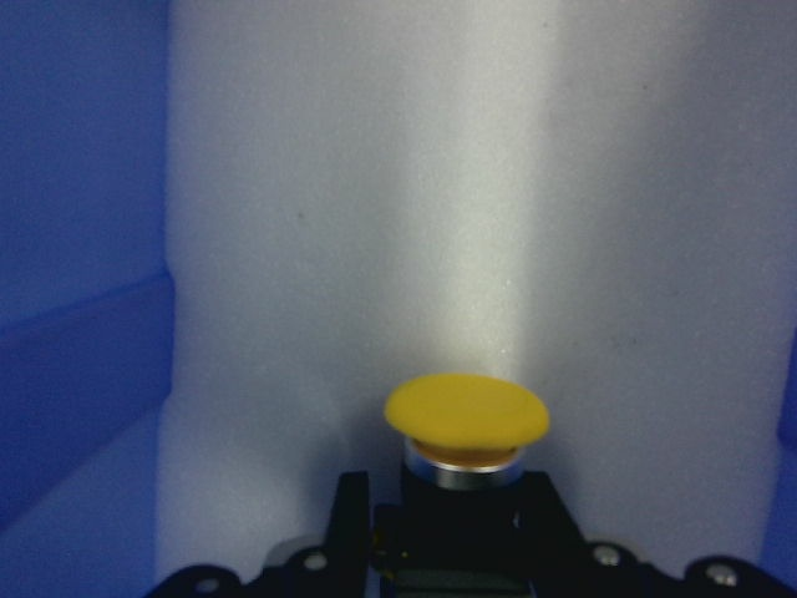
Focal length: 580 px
Sideways move to line up with the yellow button, please. In centimetres, please.
-> right 0.2 cm
Distance of the yellow button from the lens?
A: 43.4 cm B: 14.5 cm C: 25.1 cm
-> B
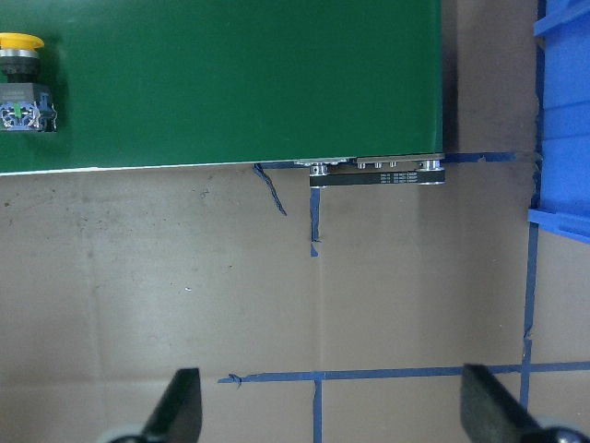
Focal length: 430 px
Sideways move to line up with the blue bin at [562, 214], please.
A: right 23.5 cm B: left 23.5 cm
-> A
Distance of the blue bin from the lens?
A: 27.6 cm B: 39.6 cm
-> B
